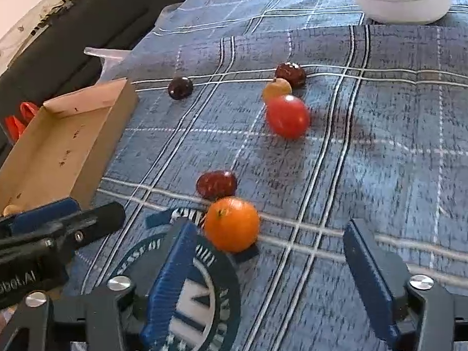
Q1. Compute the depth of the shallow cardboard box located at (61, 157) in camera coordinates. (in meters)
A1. 0.338 meters

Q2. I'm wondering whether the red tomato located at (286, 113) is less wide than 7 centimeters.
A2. Yes

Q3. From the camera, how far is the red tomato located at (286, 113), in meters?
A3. 0.225 meters

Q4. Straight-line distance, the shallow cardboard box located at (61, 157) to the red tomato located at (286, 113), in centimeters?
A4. 31.3 centimeters

